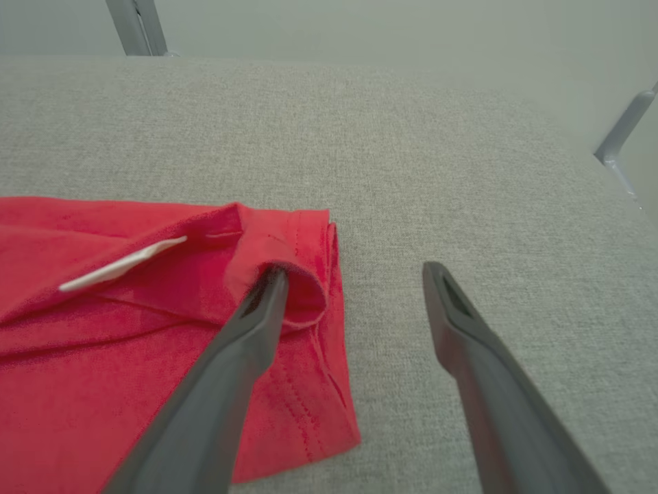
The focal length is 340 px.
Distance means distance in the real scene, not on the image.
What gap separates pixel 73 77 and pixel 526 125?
37.1 centimetres

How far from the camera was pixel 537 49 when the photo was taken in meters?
0.604

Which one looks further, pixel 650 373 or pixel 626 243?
pixel 626 243

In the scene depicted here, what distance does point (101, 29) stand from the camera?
56.7 centimetres

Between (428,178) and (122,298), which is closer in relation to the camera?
(122,298)

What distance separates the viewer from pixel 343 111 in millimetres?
256

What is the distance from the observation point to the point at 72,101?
0.780 feet

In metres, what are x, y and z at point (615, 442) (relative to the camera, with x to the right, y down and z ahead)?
(0.113, 0.078, 0.126)

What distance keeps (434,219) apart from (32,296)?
0.593 ft

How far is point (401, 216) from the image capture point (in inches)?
7.42

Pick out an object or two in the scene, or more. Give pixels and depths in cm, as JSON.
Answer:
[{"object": "garment", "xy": [74, 308], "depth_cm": 12.7}]

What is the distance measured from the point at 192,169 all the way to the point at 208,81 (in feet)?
0.395

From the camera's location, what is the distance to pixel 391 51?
610 millimetres

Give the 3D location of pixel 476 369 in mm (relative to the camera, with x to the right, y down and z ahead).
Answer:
(31, 26, 70)

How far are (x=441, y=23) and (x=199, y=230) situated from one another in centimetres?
63.7

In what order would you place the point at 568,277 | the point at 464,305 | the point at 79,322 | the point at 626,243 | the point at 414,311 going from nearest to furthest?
the point at 464,305
the point at 79,322
the point at 414,311
the point at 568,277
the point at 626,243

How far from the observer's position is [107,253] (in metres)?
0.125

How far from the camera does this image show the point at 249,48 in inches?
23.84
